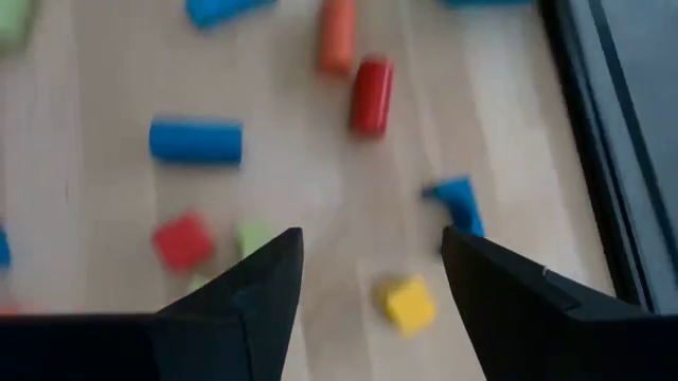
Input: Is the red cylinder narrow enough to go between the gripper's fingers at their full opening of 5cm?
[a] Yes
[b] No
Output: [a]
Input: With the wrist camera held in place, toward which side should the blue arch be moved to centre it horizontally in the image?
[a] right
[b] left
Output: [b]
Input: For reaching the blue arch, does the yellow cube at column 408, row 302 go up or down in the picture?
[a] down
[b] up
Output: [b]
Input: With respect to the image's vertical axis, is the yellow cube at column 408, row 302 displaced down or up from the red cylinder?
[a] up
[b] down
Output: [b]
